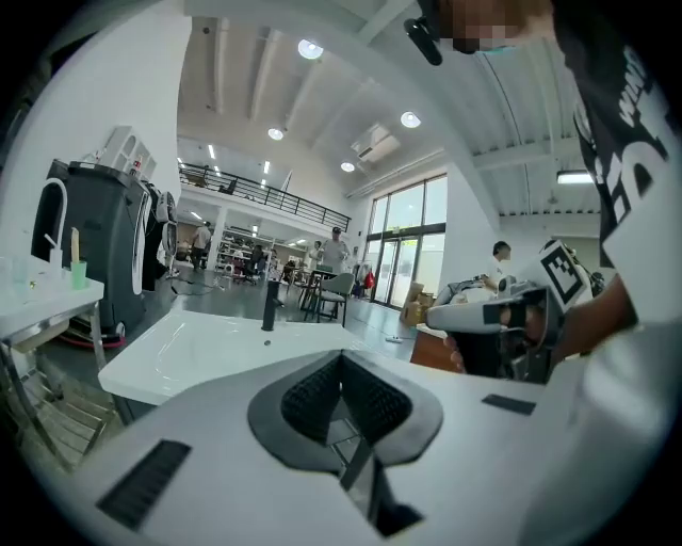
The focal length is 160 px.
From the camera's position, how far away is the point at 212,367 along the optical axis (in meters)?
0.255

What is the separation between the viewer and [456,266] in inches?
126.81

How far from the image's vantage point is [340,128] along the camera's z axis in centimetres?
410.7

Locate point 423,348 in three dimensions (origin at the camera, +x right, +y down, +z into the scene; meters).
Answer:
(0.601, 0.553, 1.031)

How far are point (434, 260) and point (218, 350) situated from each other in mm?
4742

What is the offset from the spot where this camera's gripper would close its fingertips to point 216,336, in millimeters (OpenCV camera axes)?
(-371, 135, 274)

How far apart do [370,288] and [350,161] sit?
4663mm

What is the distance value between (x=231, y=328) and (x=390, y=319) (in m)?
3.450

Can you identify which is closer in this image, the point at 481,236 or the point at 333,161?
the point at 481,236

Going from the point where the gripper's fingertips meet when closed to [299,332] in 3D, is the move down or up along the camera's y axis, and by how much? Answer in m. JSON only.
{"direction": "down", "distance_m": 0.181}

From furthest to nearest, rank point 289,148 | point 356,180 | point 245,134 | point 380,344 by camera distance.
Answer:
point 356,180, point 289,148, point 245,134, point 380,344

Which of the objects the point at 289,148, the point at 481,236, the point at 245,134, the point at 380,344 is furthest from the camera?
the point at 289,148

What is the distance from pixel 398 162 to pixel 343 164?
1.853m

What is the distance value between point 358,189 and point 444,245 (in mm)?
3948

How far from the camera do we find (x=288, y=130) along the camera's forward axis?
4354 millimetres

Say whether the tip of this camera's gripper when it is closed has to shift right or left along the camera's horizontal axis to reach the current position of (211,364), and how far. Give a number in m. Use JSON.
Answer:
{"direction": "left", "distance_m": 0.288}

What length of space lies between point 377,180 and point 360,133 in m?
1.693

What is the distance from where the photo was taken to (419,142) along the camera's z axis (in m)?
3.826

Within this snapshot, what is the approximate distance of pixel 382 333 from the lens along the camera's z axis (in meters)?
2.377

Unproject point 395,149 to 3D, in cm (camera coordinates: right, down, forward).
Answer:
(178.1, -398.0, 431.7)

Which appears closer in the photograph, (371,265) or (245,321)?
(245,321)

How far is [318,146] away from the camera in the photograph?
4966 millimetres

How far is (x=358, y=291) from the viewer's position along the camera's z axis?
562.3cm

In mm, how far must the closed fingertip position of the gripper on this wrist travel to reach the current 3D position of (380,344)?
2069

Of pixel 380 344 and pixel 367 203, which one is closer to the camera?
pixel 380 344

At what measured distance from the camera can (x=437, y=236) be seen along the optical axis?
4056mm

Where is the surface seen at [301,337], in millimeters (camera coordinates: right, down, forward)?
(-145, 237, 551)
